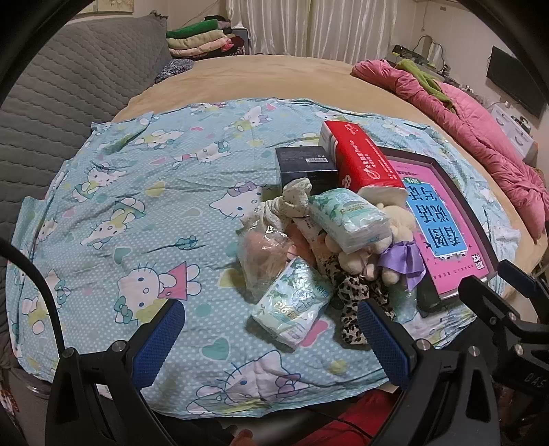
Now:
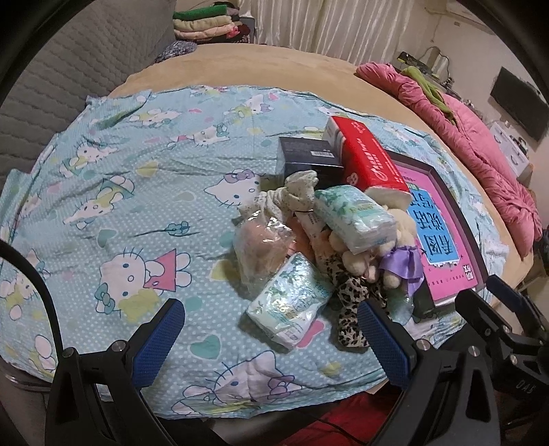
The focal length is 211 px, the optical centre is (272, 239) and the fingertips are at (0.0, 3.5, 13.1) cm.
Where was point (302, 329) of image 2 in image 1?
[303, 328]
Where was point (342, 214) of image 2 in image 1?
[333, 217]
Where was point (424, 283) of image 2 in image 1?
[427, 277]
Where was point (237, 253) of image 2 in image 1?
[241, 261]
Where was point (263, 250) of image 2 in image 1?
[263, 257]
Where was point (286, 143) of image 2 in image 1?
[282, 154]
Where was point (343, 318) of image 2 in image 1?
[345, 316]
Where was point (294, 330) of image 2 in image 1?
[296, 330]
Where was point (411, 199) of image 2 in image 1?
[408, 194]
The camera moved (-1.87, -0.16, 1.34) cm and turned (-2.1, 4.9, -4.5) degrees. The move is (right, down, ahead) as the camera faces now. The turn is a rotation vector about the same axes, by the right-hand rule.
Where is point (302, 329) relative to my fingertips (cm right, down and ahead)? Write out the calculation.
Same point in image 1: (303, 328)
Lens distortion: small
With the camera's turn undone = (303, 328) rotated by (2.1, -4.9, 4.5) degrees = (278, 320)
Shift in x = 278 − 302 = -24 px
Pixels from centre = 278 − 272 = 6 px
Depth = (focal length × move right − pixels from centre × move ahead) / shift = (211 × (-1.87) − 6 × 1.34) / (-24) = (-394.57 − 8.04) / (-24) = -402.61 / (-24) = 16.8 cm
Right of the camera ≈ 2.5 cm
Down from the camera ≈ 7.6 cm
Offset = (right, down, depth) − fingertips = (2.5, 7.6, 16.8) − (0.0, 3.5, 13.1) = (2.5, 4.1, 3.7) cm
Is that point where the fingertips would close? no
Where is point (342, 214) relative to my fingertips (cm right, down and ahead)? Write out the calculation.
Same point in image 1: (333, 217)
Lens distortion: small
With the camera's turn undone = (333, 217) rotated by (2.1, -4.9, 4.5) degrees = (316, 214)
Shift in x = 316 − 342 = -26 px
Pixels from centre = 316 − 272 = 44 px
Depth = (focal length × move right − pixels from centre × move ahead) / shift = (211 × (-1.87) − 44 × 1.34) / (-26) = (-394.57 − 58.96) / (-26) = -453.53 / (-26) = 17.4 cm
Right of the camera ≈ 6.0 cm
Down from the camera ≈ -2.2 cm
Offset = (right, down, depth) − fingertips = (6.0, -2.2, 17.4) − (0.0, 3.5, 13.1) = (6.0, -5.7, 4.3) cm
Is that point where the fingertips would close? no
